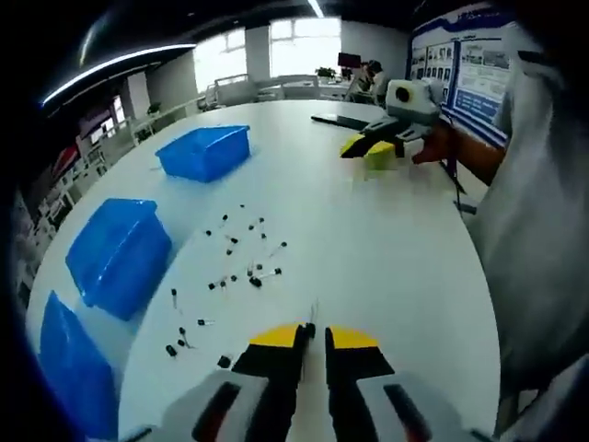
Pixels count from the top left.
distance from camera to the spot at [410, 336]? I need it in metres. ~0.118 m
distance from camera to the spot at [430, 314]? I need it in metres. ~0.128 m
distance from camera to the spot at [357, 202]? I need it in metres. ~0.219 m
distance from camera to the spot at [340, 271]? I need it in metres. ~0.158 m
